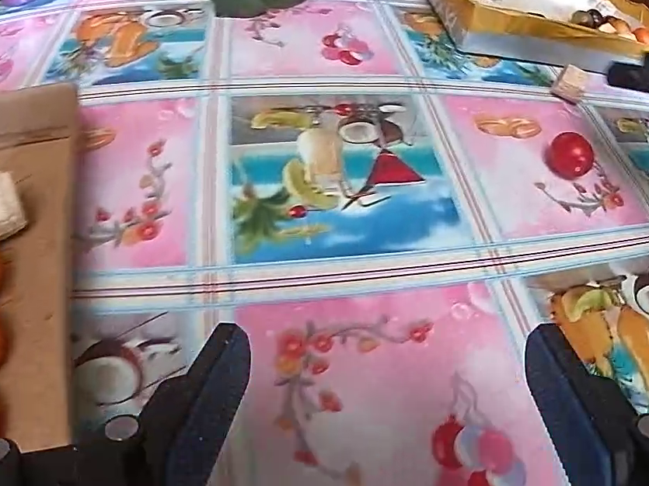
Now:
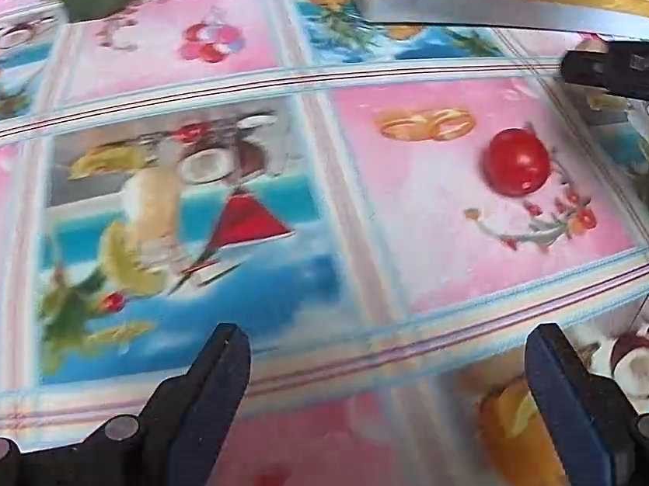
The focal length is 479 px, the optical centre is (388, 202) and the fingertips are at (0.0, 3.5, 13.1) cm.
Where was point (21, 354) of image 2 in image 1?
[215, 242]
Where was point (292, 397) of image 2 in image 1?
[431, 279]
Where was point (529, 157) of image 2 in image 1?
[580, 150]
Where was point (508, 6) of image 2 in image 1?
[563, 50]
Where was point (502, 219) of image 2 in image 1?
[560, 191]
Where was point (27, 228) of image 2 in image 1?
[213, 157]
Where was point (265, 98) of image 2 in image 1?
[396, 94]
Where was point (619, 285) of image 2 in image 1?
[639, 244]
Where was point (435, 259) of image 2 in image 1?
[518, 209]
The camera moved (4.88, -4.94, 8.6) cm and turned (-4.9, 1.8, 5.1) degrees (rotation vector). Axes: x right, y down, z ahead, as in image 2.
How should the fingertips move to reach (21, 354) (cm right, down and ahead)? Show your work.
In image 1: (215, 242)
Lens distortion: too large to triangulate
Depth ~ 13.4 cm
Right of the camera ~ -13.8 cm
Down from the camera ~ 5.7 cm
Offset = (right, down, depth) - fingertips = (-13.8, 5.7, 13.4) - (0.0, 3.5, 13.1) = (-13.8, 2.2, 0.3) cm
If I closed now, would that point be between the fingertips? no
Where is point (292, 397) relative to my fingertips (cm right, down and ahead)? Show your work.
In image 1: (431, 279)
Lens distortion: too large to triangulate
Depth ~ 14.9 cm
Right of the camera ~ -3.2 cm
Down from the camera ~ 6.5 cm
Offset = (right, down, depth) - fingertips = (-3.2, 6.5, 14.9) - (0.0, 3.5, 13.1) = (-3.2, 3.0, 1.8) cm
If I closed now, would that point be between the fingertips? no
